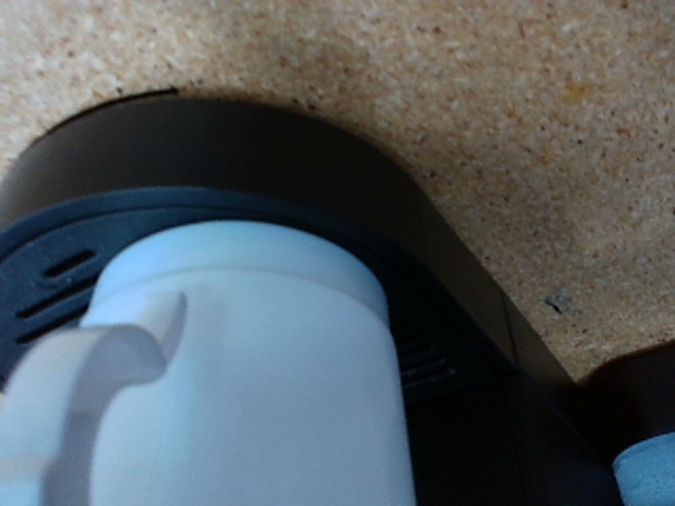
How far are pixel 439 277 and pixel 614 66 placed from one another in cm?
5.7

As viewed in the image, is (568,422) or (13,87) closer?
(13,87)

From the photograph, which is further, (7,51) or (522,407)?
(522,407)

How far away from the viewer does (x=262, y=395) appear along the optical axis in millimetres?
104

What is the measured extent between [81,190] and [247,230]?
31mm

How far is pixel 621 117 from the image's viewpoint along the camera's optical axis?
14.5 centimetres

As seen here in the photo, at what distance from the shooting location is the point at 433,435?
6.88 inches

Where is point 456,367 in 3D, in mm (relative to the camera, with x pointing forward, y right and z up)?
(167, 28, -30)

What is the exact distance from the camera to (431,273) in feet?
0.450

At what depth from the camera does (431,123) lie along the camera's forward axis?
0.473 ft

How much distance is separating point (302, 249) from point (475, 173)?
0.056m

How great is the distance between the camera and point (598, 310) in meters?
0.203

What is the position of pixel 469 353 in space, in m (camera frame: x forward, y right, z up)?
(0.162, 0.030, -0.025)

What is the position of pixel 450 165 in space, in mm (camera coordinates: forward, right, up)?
(154, 24, 21)

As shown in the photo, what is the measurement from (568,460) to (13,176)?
0.158 metres

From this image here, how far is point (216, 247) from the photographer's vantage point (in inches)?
4.65

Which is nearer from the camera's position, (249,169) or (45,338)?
(249,169)

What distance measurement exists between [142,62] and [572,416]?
0.160m

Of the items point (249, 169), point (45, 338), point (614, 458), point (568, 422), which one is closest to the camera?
point (249, 169)

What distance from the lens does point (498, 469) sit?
161 mm

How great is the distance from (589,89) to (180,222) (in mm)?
90

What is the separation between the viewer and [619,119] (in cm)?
14.6

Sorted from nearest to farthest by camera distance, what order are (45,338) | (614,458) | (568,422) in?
1. (45,338)
2. (568,422)
3. (614,458)
